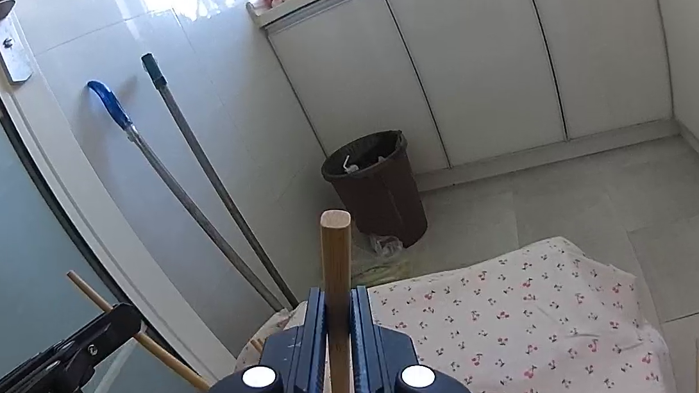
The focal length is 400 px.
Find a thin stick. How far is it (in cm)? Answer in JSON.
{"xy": [340, 357], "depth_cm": 12.1}
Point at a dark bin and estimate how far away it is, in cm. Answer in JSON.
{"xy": [379, 195], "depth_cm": 107.2}
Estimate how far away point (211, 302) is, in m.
0.79
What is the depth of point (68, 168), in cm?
44.8
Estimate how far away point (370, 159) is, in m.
1.24
